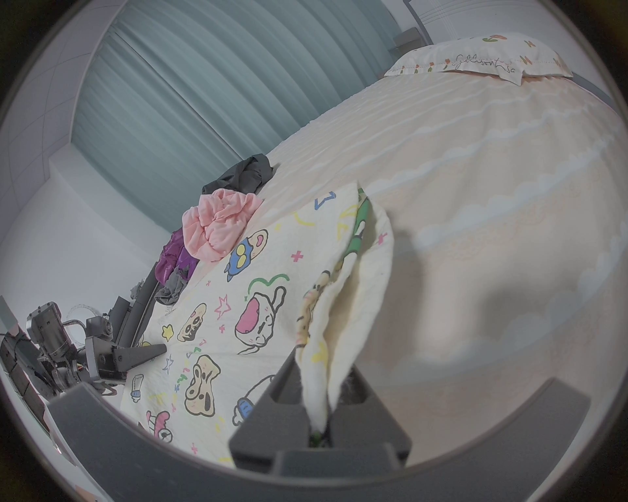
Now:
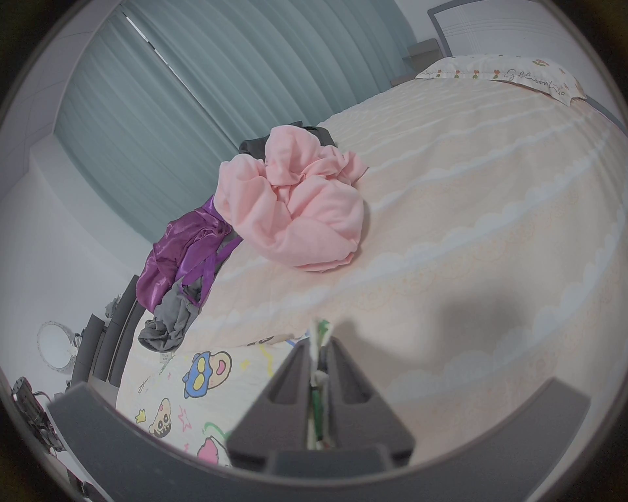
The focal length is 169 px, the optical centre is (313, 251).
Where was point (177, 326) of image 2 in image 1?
[175, 291]
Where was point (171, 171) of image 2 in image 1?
[183, 173]
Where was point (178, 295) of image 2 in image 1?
[177, 274]
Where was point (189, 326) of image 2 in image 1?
[182, 291]
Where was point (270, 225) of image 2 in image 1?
[196, 245]
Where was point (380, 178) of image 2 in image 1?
[260, 211]
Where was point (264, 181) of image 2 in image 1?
[197, 224]
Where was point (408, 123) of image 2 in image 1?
[314, 150]
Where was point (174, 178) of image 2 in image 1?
[186, 178]
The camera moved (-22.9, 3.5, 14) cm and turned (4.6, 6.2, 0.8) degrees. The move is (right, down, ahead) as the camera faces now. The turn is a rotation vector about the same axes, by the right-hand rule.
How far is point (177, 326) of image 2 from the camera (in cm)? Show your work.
Match in image 1: (175, 291)
Lens distortion: too large to triangulate
Estimated depth ~ 21.1 cm
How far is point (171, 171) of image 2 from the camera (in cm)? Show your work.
Match in image 1: (183, 173)
Lens distortion: too large to triangulate
Estimated depth ~ 112.7 cm
